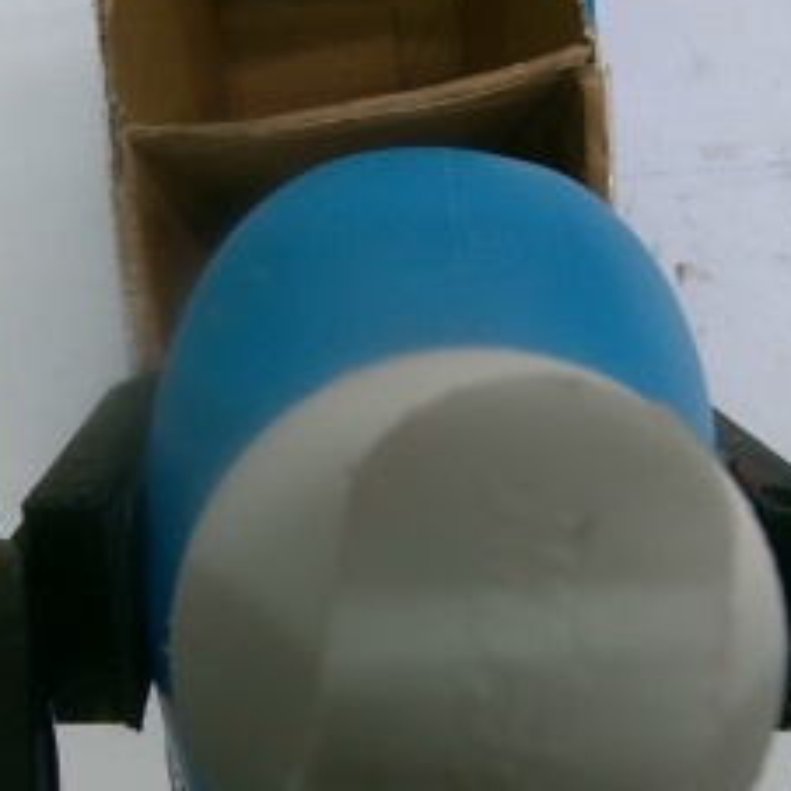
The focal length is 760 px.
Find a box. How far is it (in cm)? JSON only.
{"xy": [295, 57], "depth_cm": 31.2}
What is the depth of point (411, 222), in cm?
8.0
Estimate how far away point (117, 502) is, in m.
0.077
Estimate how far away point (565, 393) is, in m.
0.064
